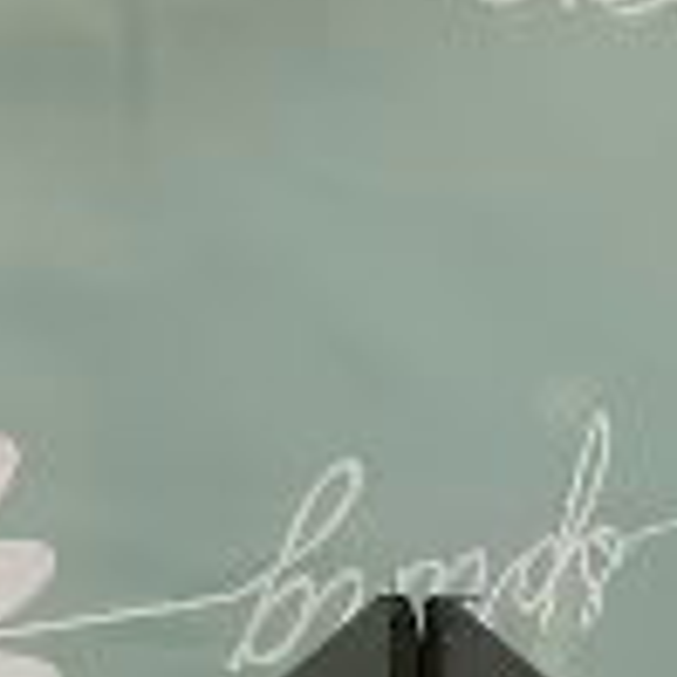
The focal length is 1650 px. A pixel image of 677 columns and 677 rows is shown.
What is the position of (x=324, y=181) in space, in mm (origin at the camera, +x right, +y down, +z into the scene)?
(-2, -29, 307)

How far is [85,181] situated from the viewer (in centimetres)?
28.0

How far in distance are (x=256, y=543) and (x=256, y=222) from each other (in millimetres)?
59

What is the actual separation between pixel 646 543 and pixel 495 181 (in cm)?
8.9

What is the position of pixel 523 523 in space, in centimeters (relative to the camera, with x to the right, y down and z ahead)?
(3.8, 3.8, 33.6)

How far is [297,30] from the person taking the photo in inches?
11.90

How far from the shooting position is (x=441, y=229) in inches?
12.67

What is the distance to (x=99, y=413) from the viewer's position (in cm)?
28.3

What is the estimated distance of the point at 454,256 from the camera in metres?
0.324

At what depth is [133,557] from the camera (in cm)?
28.7

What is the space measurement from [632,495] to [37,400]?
5.49 inches

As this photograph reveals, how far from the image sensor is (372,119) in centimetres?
31.2

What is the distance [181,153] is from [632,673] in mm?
154

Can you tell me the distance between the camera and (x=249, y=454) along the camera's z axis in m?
0.299

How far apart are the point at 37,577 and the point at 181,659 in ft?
0.106

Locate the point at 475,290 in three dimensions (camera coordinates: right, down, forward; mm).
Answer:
(27, -10, 327)

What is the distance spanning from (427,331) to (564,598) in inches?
2.66

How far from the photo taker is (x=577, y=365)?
34.3 centimetres
